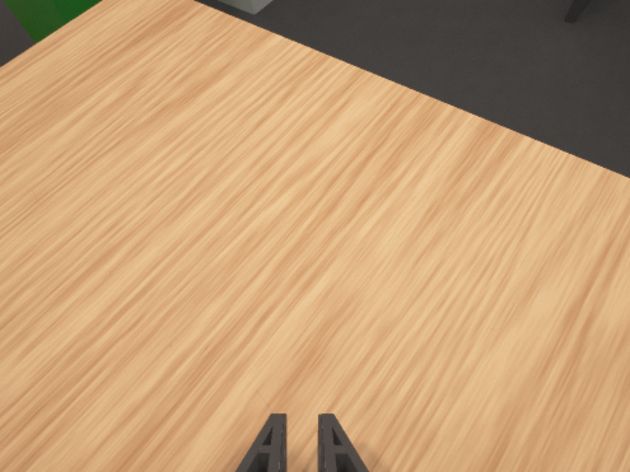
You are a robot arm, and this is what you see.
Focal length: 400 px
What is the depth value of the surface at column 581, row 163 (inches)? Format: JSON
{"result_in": 6.9}
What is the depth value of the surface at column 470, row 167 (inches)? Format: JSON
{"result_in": 7.0}
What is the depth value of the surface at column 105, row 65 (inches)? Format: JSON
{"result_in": 9.3}
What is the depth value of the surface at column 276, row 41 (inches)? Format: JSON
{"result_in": 9.2}
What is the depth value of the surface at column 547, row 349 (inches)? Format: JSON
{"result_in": 5.4}
